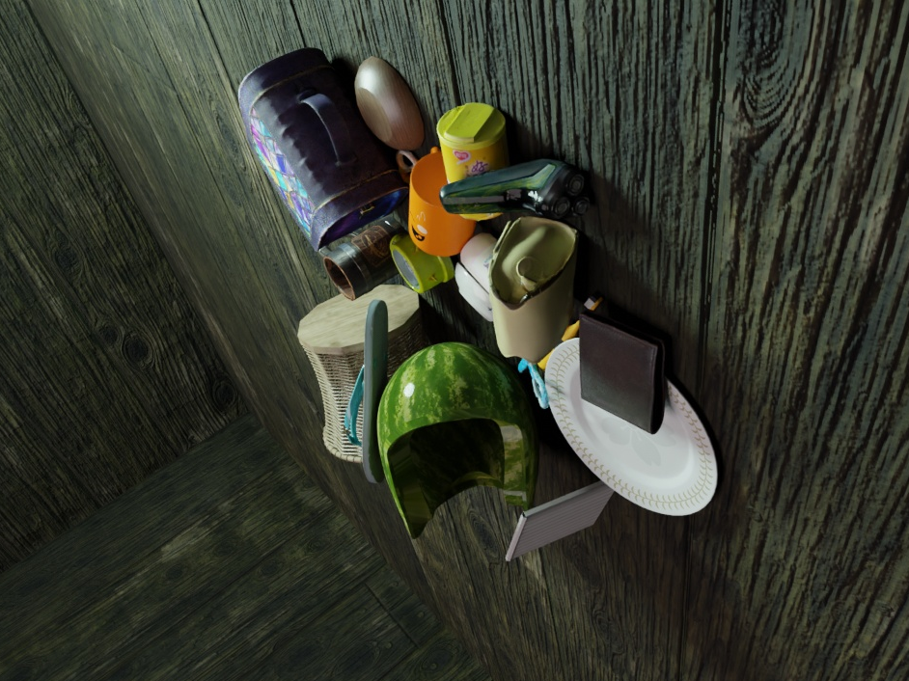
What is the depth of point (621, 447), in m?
0.997
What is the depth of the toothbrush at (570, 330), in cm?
100.7
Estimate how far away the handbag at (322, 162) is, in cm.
111.4
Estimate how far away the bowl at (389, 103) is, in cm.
103.8
